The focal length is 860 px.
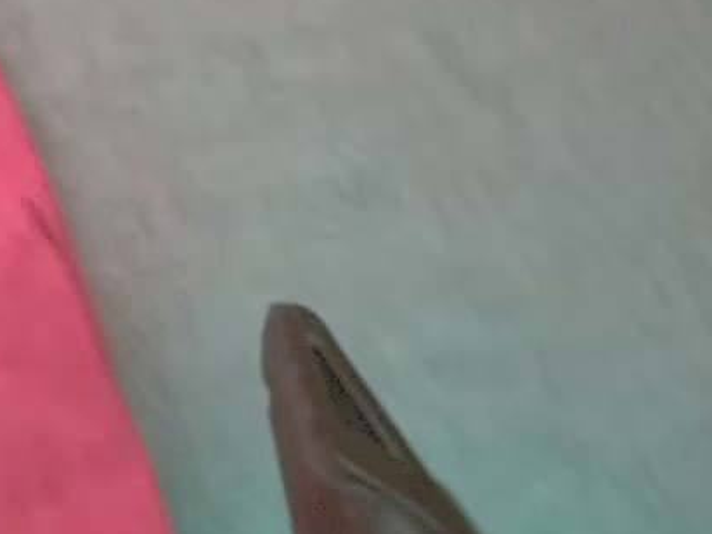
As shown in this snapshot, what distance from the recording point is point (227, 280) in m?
0.13

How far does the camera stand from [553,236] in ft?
0.45

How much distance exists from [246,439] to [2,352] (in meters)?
0.04

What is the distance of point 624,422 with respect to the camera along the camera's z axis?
0.13 meters

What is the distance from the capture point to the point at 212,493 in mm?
115

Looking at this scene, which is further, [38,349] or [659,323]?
[659,323]

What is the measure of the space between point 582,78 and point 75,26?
82mm

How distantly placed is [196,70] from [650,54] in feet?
0.23

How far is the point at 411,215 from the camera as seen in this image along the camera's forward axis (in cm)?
13.5

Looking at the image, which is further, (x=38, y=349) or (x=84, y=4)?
(x=84, y=4)

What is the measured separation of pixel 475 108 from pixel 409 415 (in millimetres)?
50

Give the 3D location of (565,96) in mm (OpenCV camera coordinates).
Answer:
(30, -26, 147)

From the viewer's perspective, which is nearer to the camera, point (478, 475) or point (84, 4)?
point (478, 475)

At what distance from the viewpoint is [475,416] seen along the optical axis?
0.408 ft

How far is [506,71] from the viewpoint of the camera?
147 mm

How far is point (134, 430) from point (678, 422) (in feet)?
0.23

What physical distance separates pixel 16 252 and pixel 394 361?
0.06 metres

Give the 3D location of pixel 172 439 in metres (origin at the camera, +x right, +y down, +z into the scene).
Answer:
(-0.025, 0.024, 0.117)

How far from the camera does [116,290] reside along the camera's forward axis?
124 millimetres

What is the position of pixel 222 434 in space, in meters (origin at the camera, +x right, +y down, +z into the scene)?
(-0.018, 0.023, 0.118)

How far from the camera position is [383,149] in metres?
0.14
